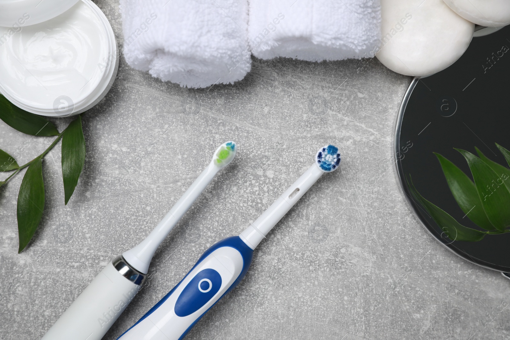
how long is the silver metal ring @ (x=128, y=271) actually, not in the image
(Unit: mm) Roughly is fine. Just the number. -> 21
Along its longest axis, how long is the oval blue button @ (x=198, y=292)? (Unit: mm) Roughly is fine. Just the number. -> 32
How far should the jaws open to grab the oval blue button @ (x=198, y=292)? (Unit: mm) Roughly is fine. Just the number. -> 14
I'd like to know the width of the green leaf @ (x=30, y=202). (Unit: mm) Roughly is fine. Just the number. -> 16
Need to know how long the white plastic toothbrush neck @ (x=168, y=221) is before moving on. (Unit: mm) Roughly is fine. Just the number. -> 75
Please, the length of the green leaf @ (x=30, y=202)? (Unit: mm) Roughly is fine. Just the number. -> 60
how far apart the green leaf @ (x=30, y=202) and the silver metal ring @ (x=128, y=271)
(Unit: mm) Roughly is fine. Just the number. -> 80
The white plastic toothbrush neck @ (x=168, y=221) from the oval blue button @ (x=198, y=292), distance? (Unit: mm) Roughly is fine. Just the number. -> 43
